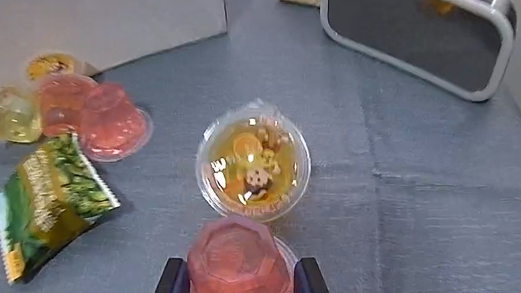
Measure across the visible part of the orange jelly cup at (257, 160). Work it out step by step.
Real span ≈ 4.8 cm
Edge pixels: (210, 205), (295, 125)
Span in the image = √((295 - 210)² + (205 - 125)²) = 117 px
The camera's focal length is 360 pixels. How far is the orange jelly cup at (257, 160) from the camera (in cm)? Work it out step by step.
Depth = focal length × real span / span in the image = 360 × 4.8 / 117 = 14.8 cm
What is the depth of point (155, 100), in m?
0.23
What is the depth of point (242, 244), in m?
0.11
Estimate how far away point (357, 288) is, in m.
0.14
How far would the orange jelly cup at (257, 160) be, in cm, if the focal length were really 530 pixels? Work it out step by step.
Depth = focal length × real span / span in the image = 530 × 4.8 / 117 = 21.7 cm
